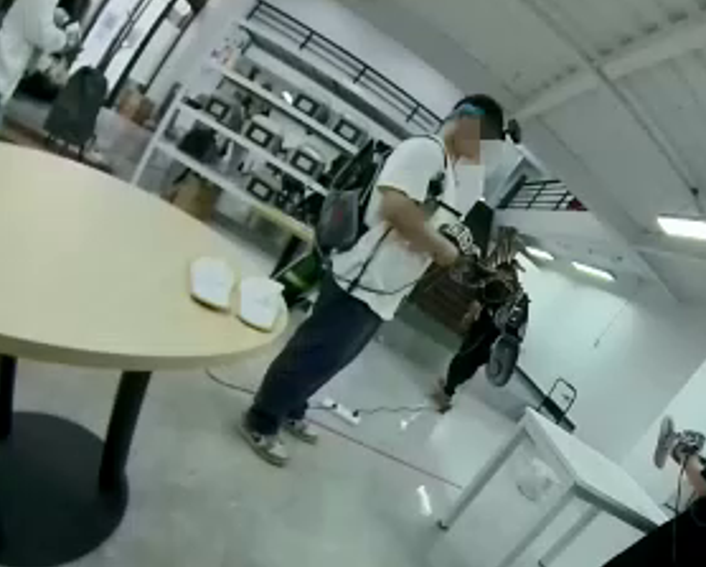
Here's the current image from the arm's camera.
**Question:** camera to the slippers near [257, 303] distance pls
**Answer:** 35.1 in

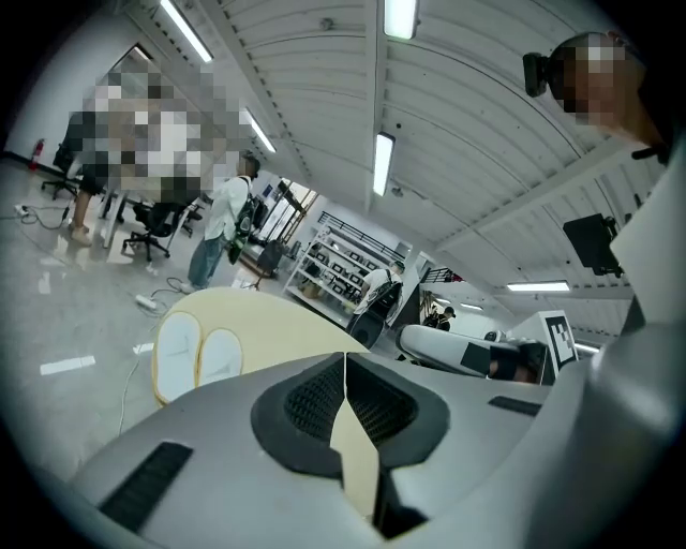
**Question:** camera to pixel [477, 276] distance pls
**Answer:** 144.1 in

